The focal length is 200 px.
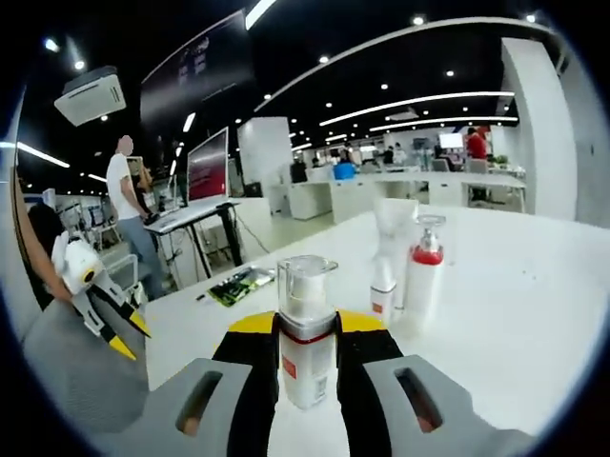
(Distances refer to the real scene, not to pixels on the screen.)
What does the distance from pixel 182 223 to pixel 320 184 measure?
351.4cm

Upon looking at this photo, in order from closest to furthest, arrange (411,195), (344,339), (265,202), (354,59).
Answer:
(344,339)
(265,202)
(354,59)
(411,195)

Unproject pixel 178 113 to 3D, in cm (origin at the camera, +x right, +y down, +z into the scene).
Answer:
(-46.1, -40.1, 53.7)

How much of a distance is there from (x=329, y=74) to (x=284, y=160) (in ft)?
7.254

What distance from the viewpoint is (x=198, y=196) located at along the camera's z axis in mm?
707

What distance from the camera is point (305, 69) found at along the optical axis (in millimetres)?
2616

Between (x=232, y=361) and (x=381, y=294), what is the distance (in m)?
0.206

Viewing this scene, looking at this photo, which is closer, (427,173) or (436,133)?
(427,173)

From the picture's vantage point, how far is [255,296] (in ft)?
1.291

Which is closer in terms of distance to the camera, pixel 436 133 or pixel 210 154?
pixel 210 154

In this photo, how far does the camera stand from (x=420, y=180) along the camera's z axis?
2003 millimetres

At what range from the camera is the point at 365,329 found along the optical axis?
82 millimetres

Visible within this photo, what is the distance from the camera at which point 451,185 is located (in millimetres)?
1687

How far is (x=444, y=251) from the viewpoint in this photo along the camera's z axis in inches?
16.54

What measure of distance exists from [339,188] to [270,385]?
2994mm

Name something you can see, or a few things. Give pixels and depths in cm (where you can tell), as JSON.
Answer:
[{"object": "red-collared pump bottle", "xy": [422, 276], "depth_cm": 19.7}, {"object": "clear-capped bottle", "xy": [306, 333]}, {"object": "white table", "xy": [533, 285]}, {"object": "white tube", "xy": [385, 271], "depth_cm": 22.3}]

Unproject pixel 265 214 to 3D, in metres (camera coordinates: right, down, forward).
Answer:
(-0.440, -0.107, 2.128)

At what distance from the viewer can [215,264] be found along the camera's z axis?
87.63 inches
